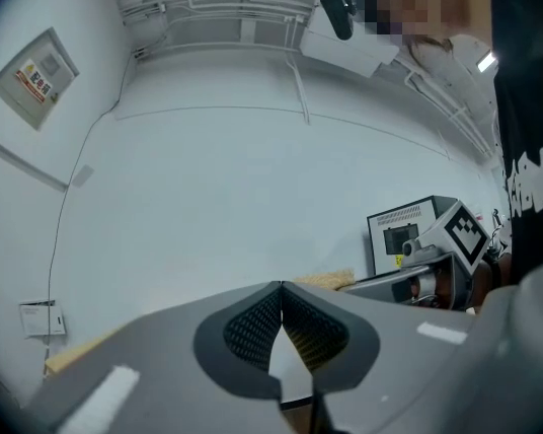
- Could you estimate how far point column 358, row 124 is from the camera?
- 1065 mm
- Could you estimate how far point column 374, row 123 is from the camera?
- 1099 mm
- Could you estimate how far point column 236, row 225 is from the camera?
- 804 mm
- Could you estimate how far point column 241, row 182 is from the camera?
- 850 mm
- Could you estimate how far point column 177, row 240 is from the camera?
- 749 mm
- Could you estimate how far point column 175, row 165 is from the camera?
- 820 mm
